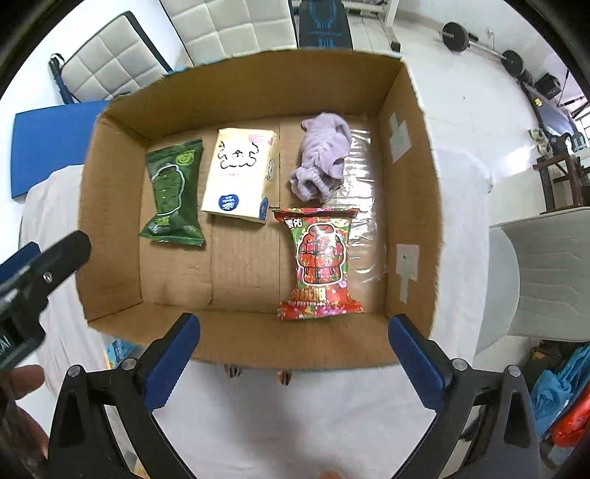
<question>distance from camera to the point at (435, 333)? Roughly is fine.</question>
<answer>23 centimetres</answer>
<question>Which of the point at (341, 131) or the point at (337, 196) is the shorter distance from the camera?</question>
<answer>the point at (341, 131)</answer>
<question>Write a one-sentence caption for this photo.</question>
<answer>An open cardboard box holding snack packages and a bundled purple cloth sits on a white-covered table between two grippers.</answer>
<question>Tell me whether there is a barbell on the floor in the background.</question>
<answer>Yes, a barbell is on the floor in the background.</answer>
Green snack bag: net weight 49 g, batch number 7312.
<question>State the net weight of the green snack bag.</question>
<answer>49 g</answer>
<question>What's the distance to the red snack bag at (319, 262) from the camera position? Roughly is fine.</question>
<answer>21 centimetres</answer>
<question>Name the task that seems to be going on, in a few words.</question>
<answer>Packing or unpacking a cardboard box</answer>
